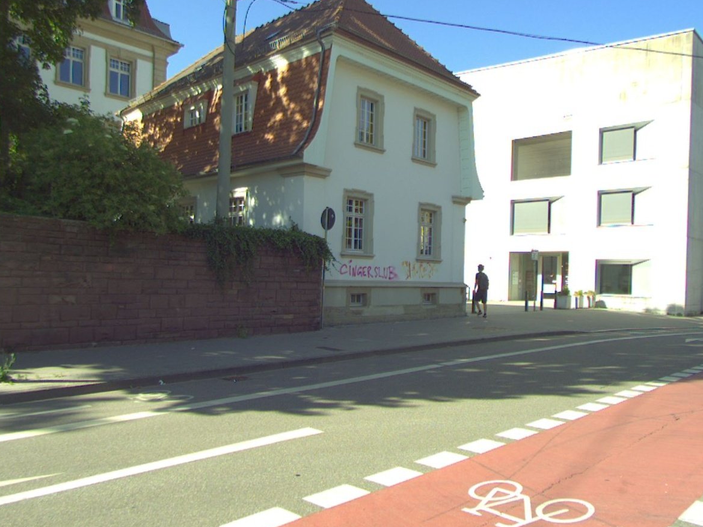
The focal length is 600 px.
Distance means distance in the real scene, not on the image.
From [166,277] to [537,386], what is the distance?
740cm

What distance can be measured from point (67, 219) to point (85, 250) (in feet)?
2.17

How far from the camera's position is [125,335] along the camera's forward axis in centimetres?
1146

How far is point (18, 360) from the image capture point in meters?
8.99

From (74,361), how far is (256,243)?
18.3 ft

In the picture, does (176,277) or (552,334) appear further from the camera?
(552,334)

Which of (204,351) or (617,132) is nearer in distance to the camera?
(204,351)

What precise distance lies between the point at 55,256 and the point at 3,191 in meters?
2.63

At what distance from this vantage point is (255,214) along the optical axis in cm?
1795

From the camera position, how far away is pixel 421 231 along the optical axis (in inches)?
819

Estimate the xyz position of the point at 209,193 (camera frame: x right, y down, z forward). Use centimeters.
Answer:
(-475, -226, 1952)

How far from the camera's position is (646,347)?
15192mm

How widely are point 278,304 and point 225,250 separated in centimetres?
214

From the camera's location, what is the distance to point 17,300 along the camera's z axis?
9806 millimetres

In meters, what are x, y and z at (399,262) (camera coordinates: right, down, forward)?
(1.52, -0.01, 19.91)

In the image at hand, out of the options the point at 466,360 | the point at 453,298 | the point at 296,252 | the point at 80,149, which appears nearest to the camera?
the point at 80,149

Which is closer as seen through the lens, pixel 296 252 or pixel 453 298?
pixel 296 252

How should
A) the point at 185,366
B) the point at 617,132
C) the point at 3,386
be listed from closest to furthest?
the point at 3,386
the point at 185,366
the point at 617,132

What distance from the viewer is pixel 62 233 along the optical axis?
411 inches

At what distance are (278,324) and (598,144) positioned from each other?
85.4 ft

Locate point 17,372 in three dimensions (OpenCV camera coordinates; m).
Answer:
(-4.82, 1.52, 8.05)

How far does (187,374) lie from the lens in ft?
29.7

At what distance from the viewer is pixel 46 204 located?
10404mm
